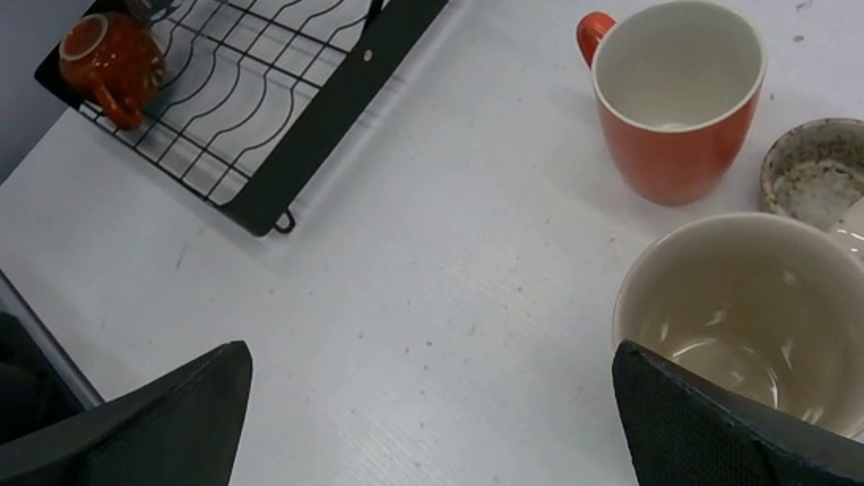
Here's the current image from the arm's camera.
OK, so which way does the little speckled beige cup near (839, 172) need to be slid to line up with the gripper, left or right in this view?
Left.
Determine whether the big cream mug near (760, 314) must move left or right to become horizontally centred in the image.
Left.
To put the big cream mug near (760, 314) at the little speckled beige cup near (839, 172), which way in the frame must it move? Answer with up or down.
Up.
